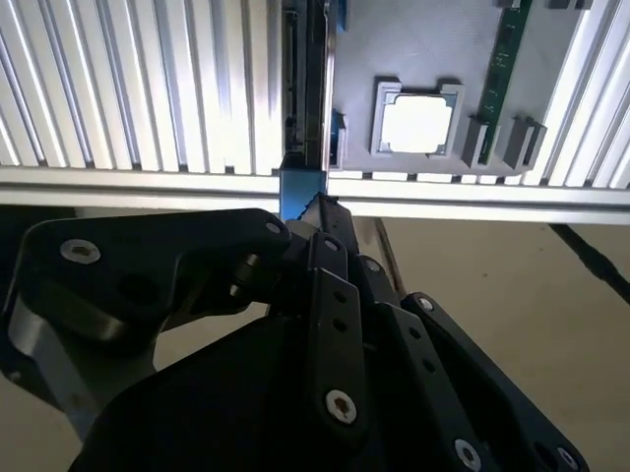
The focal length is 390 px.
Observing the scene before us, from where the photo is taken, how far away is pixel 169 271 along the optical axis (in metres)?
0.080

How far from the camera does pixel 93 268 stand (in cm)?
7.1

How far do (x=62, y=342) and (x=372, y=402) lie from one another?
59mm

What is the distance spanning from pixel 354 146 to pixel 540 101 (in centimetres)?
14.6

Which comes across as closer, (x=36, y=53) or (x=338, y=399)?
(x=338, y=399)

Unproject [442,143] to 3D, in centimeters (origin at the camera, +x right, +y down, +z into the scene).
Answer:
(10.3, -7.2, 31.0)

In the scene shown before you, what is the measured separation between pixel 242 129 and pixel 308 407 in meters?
0.295

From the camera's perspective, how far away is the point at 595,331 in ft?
4.661

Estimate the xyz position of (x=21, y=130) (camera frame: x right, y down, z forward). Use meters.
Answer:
(-0.243, -0.087, 0.321)

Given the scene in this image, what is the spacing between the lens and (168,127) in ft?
1.073

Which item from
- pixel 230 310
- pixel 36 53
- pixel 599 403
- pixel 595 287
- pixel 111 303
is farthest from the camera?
pixel 599 403

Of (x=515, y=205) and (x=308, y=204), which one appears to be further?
(x=515, y=205)

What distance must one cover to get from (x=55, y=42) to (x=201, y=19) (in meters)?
0.115

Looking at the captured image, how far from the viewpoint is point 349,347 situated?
8.0 centimetres

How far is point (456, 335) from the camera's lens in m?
0.108

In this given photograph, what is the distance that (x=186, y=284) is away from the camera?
95mm

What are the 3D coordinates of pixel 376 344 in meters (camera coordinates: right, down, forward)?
(0.016, 0.028, 0.097)

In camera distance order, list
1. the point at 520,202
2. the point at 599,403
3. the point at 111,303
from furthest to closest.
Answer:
the point at 599,403 → the point at 520,202 → the point at 111,303

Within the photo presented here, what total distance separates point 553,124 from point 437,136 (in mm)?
99

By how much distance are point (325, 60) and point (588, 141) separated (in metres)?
0.283

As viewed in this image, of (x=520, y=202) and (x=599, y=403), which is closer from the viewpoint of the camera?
(x=520, y=202)

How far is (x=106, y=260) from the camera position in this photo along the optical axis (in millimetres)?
75

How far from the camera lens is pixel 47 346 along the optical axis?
0.215ft
